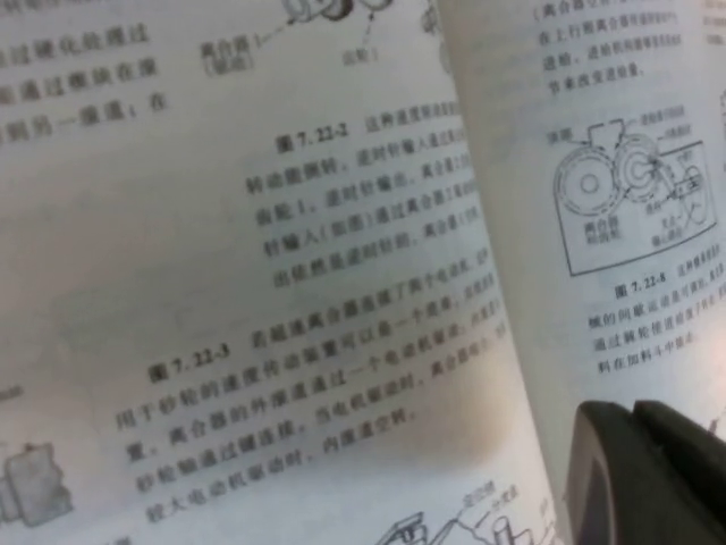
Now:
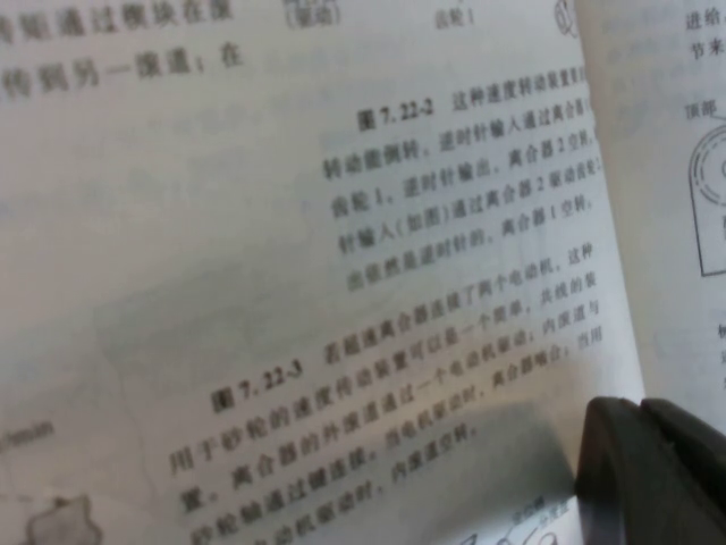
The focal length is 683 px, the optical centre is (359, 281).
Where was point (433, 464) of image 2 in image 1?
[368, 442]
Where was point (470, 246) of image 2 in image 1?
[396, 248]
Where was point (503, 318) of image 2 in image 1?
[431, 313]
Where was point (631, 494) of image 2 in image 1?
on the gripper
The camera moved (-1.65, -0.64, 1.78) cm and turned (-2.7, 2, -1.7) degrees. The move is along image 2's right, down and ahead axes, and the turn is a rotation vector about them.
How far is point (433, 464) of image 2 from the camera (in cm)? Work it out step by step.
Same point in image 1: (368, 442)
Lens distortion: small
Without the rotation = (368, 442) rotated by (2.7, -2, 1.7) degrees = (340, 408)
Disparity in x = 340 - 433 = -93 px
Pixels from centre = 340 - 359 = -19 px
Depth = (focal length × move right - pixels from centre × move ahead) / disparity = (683 × (-1.65) - (-19) × 1.78) / (-93) = (-1126.95 - (-33.82)) / (-93) = -1093.13 / (-93) = 11.8 cm
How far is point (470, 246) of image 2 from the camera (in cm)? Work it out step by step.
Same point in image 1: (396, 248)
Lens distortion: small
Without the rotation = (396, 248) rotated by (2.7, -2, 1.7) degrees = (374, 216)
Disparity in x = 374 - 470 = -96 px
Pixels from centre = 374 - 359 = 15 px
Depth = (focal length × move right - pixels from centre × move ahead) / disparity = (683 × (-1.65) - 15 × 1.78) / (-96) = (-1126.95 - 26.7) / (-96) = -1153.65 / (-96) = 12.0 cm
